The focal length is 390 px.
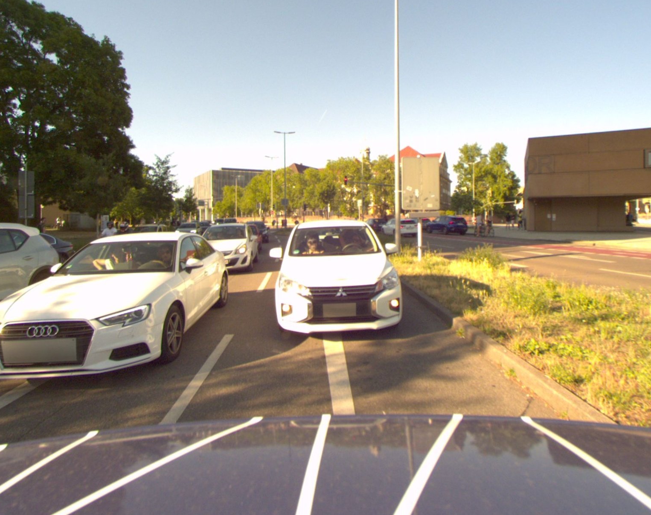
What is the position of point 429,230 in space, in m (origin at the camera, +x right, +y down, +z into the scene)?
(9.31, -2.48, 34.50)

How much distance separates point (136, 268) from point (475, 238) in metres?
25.0

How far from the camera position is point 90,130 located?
92.0ft

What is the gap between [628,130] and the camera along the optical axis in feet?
88.9

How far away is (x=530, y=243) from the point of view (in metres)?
21.9

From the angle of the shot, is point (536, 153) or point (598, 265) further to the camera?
point (536, 153)

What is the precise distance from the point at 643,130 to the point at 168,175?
119 feet

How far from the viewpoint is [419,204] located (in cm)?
1177

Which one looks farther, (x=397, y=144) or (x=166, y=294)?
(x=397, y=144)

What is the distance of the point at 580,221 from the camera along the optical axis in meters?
32.0

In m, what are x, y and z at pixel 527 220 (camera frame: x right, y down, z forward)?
(17.66, -3.33, 33.54)

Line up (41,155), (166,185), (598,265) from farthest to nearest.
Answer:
(166,185), (41,155), (598,265)

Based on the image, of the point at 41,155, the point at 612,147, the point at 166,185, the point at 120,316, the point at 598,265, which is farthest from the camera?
the point at 166,185

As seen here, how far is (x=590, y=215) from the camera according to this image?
31.6 m

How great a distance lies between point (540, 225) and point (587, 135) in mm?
8297

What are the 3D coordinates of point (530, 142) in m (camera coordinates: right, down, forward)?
(16.23, -9.12, 29.87)

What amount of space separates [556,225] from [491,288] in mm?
29724

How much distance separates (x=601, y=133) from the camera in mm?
27769

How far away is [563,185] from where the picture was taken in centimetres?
2922

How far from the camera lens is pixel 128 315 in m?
3.81

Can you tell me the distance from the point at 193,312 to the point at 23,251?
3.93 meters

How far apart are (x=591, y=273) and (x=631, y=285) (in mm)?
1851
